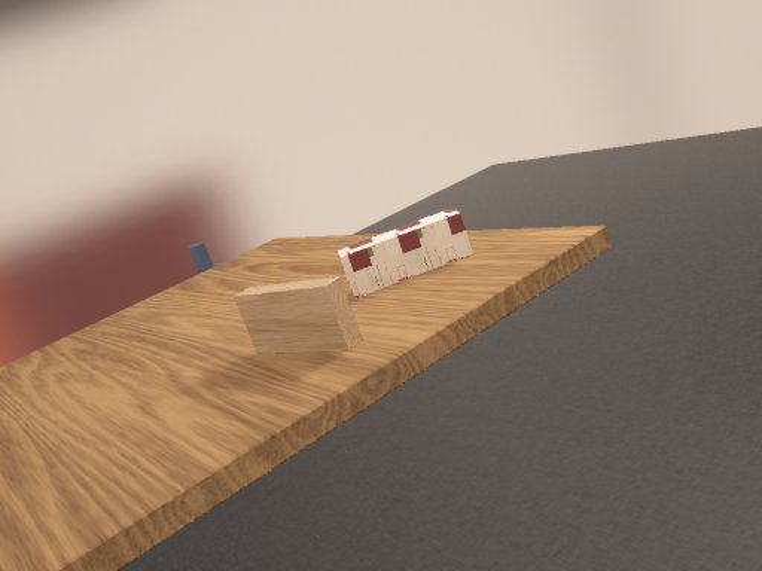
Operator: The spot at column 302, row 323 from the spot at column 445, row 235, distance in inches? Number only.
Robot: 9.7
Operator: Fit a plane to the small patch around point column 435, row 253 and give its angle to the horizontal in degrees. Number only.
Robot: 90
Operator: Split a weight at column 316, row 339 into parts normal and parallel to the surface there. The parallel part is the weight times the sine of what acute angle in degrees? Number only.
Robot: 90
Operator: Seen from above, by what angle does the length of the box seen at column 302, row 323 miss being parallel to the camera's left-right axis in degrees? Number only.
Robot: 37
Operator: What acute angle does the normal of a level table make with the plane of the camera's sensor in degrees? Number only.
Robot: 15
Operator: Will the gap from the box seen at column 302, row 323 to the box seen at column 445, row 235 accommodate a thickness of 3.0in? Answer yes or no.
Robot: Yes
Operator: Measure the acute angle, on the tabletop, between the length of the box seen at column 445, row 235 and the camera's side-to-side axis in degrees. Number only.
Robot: 9
